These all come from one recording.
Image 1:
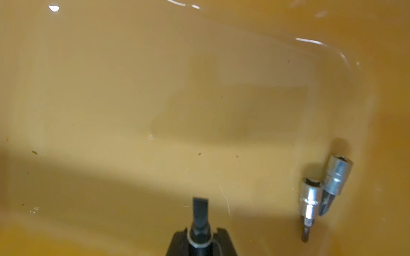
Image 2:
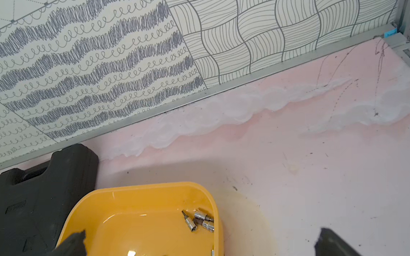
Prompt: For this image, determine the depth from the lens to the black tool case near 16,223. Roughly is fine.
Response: 412 millimeters

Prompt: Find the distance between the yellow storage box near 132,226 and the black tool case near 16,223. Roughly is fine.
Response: 199 millimeters

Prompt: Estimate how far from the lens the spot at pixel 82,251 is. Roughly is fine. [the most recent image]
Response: 97 millimeters

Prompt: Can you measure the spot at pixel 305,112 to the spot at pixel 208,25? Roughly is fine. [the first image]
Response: 65 millimeters

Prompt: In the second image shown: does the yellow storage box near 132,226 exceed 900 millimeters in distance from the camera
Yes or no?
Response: no

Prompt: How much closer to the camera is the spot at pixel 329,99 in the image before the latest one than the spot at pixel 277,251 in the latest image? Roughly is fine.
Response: 197 millimeters

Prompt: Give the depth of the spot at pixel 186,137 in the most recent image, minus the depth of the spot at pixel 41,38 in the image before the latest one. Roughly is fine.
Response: 346 millimeters

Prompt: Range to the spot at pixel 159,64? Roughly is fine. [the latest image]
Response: 469 millimeters

